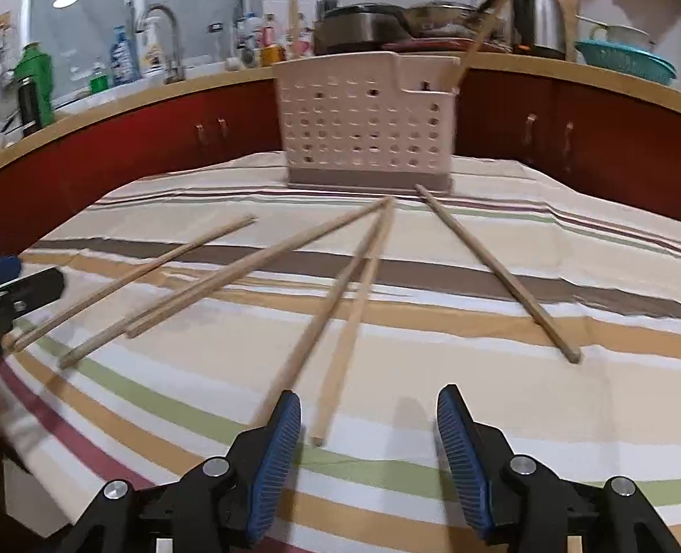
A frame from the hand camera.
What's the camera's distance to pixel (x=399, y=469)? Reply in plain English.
Maybe 11.3 cm.
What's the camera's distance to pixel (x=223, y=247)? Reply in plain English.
Maybe 28.2 cm.
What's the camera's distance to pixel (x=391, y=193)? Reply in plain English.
Maybe 35.2 cm.
